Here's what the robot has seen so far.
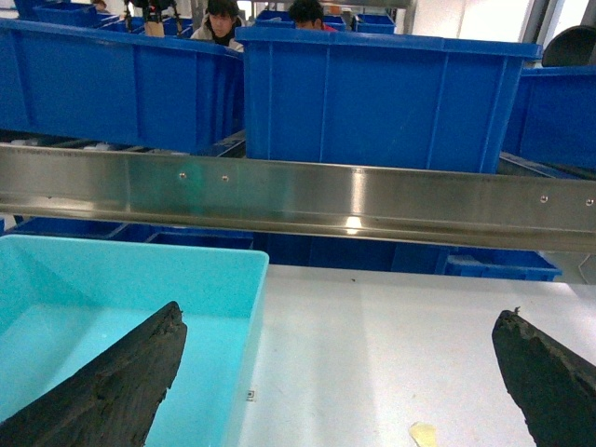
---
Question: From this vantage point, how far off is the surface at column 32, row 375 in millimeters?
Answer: In camera coordinates, the surface at column 32, row 375 has a depth of 387mm.

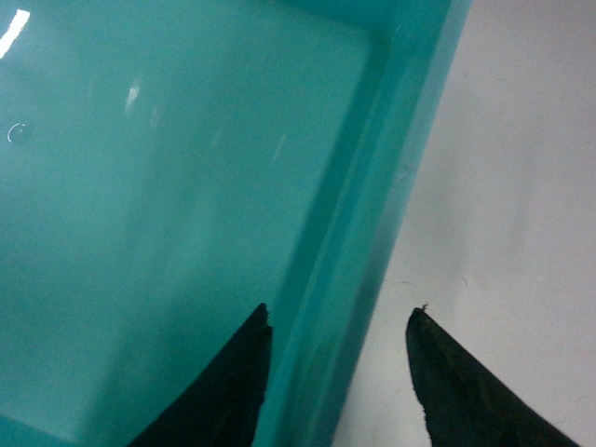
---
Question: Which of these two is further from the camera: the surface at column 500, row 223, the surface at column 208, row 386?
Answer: Of the surface at column 500, row 223 and the surface at column 208, row 386, the more remote from the camera is the surface at column 500, row 223.

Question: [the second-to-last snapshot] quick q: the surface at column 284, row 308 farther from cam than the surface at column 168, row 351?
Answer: yes

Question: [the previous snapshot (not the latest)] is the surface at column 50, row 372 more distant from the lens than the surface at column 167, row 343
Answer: yes

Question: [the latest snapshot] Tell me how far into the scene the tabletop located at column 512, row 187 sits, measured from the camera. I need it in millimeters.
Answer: By my estimate, the tabletop located at column 512, row 187 is 172mm from the camera.

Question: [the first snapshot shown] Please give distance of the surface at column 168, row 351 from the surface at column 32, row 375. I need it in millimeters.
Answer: From the surface at column 168, row 351 to the surface at column 32, row 375 it is 408mm.

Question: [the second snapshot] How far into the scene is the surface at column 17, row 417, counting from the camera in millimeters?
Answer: The estimated depth of the surface at column 17, row 417 from the camera is 155mm.

